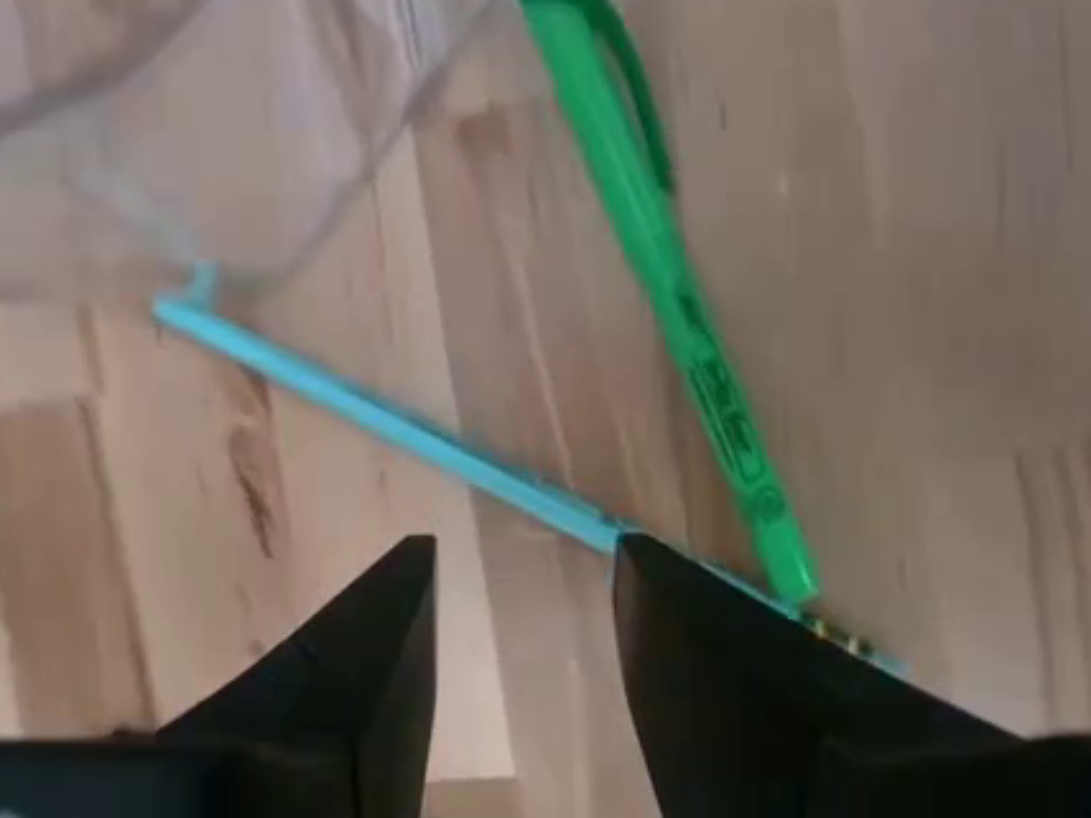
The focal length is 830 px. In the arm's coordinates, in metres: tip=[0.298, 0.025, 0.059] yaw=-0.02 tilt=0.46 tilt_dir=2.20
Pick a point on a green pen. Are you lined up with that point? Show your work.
Green pen: at (574, 19)
Spot straight below the gripper: (600, 518)
Offset right in the picture: about -0.005 m
Offset up in the picture: about 0.102 m
Picture right, in the arm's axes = (cos(yaw), sin(yaw)) = (cos(-0.02), sin(-0.02)) = (1.000, -0.020)
Picture up, in the arm's axes = (-sin(yaw), cos(yaw)) = (0.020, 1.000)
Move = offset right * picture right + offset up * picture up = -0.005 * (1.000, -0.020) + 0.102 * (0.020, 1.000) = (-0.003, 0.102) m
Target = tip + move = (0.298, 0.025) + (-0.003, 0.102) = (0.295, 0.127) m
Distance to move = sqrt((-0.003)^2 + 0.102^2) = 0.102 m
Lined up (within 0.02 m)? 0.102 >= 0.02, so no
